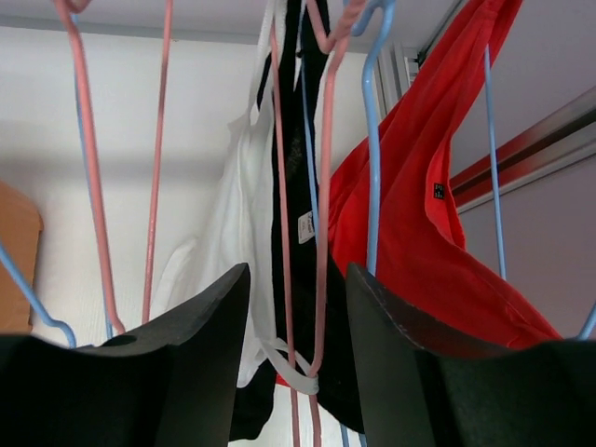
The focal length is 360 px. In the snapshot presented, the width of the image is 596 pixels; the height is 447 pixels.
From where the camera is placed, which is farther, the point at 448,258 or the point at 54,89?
the point at 54,89

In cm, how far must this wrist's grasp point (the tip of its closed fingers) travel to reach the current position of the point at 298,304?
7.6

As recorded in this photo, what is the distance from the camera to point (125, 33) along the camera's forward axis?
588 mm

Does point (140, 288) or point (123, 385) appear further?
point (140, 288)

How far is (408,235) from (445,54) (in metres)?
0.180

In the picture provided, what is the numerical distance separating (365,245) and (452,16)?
1.326 feet

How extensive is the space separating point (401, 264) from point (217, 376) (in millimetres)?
333

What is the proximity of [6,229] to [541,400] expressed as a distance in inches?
20.39

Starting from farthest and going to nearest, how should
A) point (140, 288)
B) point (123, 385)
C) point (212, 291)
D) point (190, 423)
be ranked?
point (140, 288) > point (212, 291) > point (190, 423) > point (123, 385)

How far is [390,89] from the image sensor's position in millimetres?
596

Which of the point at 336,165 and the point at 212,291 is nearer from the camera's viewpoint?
the point at 212,291

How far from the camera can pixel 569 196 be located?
296mm

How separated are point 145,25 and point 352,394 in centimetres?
65.3

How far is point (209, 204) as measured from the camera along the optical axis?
0.545 m

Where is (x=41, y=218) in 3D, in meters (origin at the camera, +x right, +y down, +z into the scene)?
(-0.361, -0.014, 0.504)

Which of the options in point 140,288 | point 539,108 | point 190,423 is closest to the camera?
point 190,423

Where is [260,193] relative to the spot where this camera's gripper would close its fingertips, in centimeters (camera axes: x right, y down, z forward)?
(-3.1, -4.7, 15.6)

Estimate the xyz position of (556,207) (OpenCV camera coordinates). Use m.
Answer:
(0.221, -0.018, 0.309)

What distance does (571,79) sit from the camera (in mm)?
305

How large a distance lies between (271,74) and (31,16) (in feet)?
1.764

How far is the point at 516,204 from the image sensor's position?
350 mm

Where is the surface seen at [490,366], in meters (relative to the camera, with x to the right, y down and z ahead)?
(0.022, 0.016, 0.042)

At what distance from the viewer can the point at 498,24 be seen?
0.921ft

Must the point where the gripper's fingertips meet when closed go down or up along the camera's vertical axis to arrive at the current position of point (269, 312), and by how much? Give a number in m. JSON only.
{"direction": "down", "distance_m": 0.042}

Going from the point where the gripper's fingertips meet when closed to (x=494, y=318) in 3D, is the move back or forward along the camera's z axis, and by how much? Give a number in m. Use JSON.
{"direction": "forward", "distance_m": 0.093}

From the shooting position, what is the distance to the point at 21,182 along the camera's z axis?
0.517 meters

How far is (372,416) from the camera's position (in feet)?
0.308
